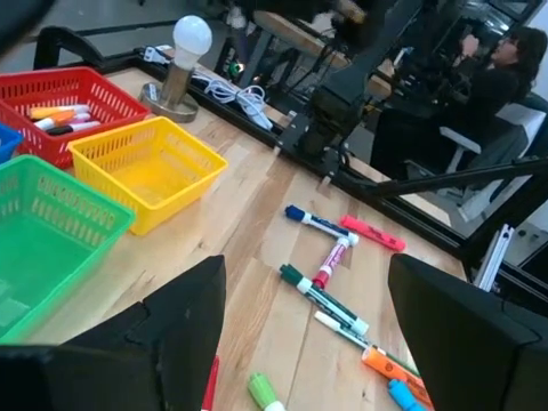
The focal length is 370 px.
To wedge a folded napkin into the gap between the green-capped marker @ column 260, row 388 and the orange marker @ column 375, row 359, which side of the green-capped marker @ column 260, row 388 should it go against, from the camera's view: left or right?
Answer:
right
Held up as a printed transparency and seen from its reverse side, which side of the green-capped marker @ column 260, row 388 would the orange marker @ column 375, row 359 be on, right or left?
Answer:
left
